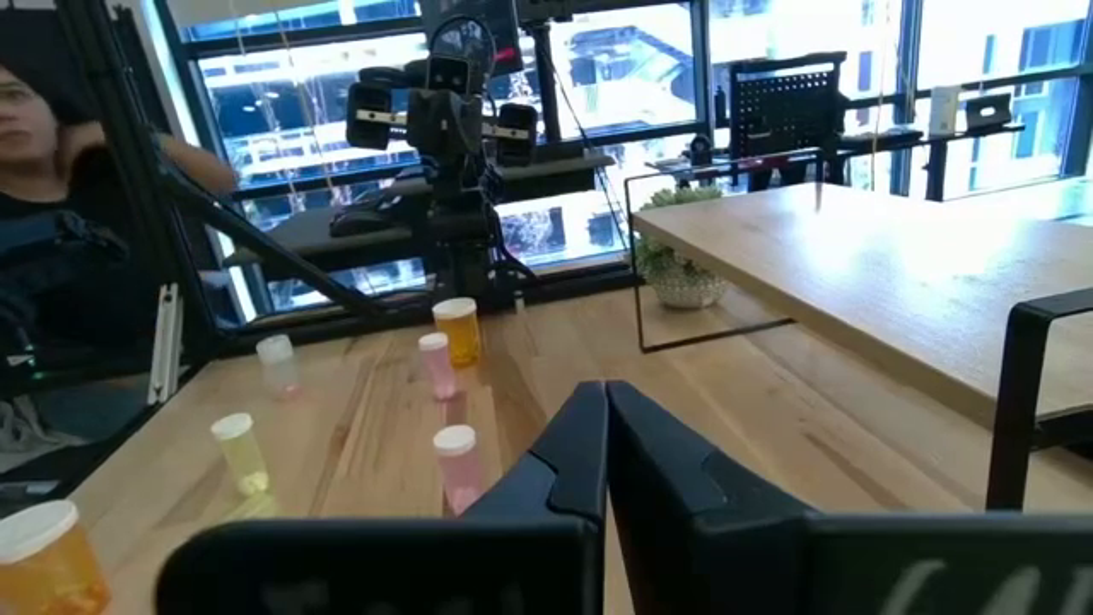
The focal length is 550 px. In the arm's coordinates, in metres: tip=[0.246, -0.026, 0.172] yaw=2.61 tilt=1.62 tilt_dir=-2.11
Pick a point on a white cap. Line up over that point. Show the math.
White cap: pixel (36, 527)
Going straight down, the gripper lands: below the picture
Gap right in the picture ~ -0.321 m
Gap up in the picture ~ 0.159 m
Picture right, in the arm's axes = (cos(yaw), sin(yaw)) = (cos(2.61), sin(2.61)) = (-0.862, 0.507)
Picture up, in the arm's axes = (-sin(yaw), cos(yaw)) = (-0.507, -0.862)
Move = gap right * picture right + gap up * picture up = -0.321 * (-0.862, 0.507) + 0.159 * (-0.507, -0.862) = (0.196, -0.300) m
Target = tip + move = (0.246, -0.026) + (0.196, -0.300) = (0.442, -0.326) m
Length of the move = sqrt(0.196**2 + (-0.300)**2) = 0.358 m
Lined up already (within 0.02 m)? 0.358 >= 0.02, so no
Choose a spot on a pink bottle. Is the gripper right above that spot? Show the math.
Pink bottle: pixel (434, 342)
Going straight down, the gripper lands: below the picture
Gap right in the picture ~ -0.141 m
Gap up in the picture ~ 0.387 m
Picture right, in the arm's axes = (cos(yaw), sin(yaw)) = (cos(2.61), sin(2.61)) = (-0.862, 0.507)
Picture up, in the arm's axes = (-sin(yaw), cos(yaw)) = (-0.507, -0.862)
Move = gap right * picture right + gap up * picture up = -0.141 * (-0.862, 0.507) + 0.387 * (-0.507, -0.862) = (-0.075, -0.405) m
Target = tip + move = (0.246, -0.026) + (-0.075, -0.405) = (0.171, -0.431) m
Length of the move = sqrt((-0.075)**2 + (-0.405)**2) = 0.412 m
Lined up (within 0.02 m)? 0.412 >= 0.02, so no
